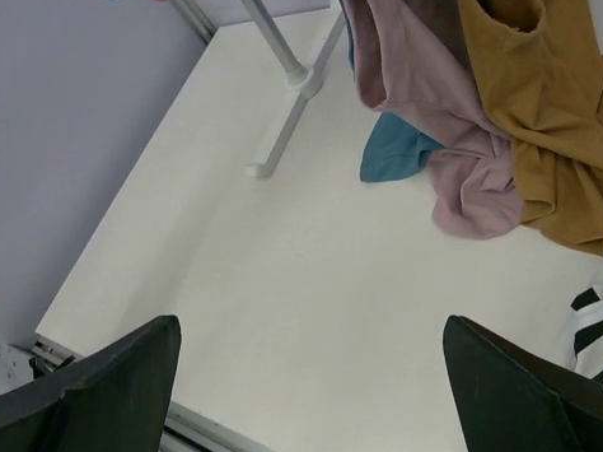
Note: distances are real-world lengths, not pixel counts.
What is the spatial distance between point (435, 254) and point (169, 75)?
0.741 m

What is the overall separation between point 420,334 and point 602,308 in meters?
0.208

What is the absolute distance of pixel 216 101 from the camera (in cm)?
93.3

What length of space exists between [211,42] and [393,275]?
0.733m

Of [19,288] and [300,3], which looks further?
[300,3]

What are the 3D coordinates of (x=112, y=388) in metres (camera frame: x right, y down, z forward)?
(-0.038, 0.032, 0.098)

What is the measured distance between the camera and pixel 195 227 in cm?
77.2

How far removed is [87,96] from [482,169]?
0.717 meters

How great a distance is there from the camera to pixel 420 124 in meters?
0.509

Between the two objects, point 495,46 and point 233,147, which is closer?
point 495,46

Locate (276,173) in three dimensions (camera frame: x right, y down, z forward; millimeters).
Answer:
(-36, -76, 741)

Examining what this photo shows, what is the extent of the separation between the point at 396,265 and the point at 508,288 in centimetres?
12.5

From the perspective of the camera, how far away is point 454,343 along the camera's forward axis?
0.445 feet

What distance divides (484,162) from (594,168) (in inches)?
4.43

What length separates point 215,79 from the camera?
0.978m

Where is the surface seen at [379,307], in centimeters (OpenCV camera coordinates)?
(8.6, 8.9, 53.9)

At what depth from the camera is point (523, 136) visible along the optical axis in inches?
19.07

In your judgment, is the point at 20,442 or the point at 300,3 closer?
the point at 20,442

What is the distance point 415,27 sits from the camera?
0.427m

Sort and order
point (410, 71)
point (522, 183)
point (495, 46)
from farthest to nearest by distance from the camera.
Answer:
point (522, 183), point (410, 71), point (495, 46)

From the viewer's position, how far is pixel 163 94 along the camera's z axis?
104.4 cm

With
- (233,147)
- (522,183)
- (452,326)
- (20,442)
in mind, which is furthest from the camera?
(233,147)

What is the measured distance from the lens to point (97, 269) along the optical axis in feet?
2.777
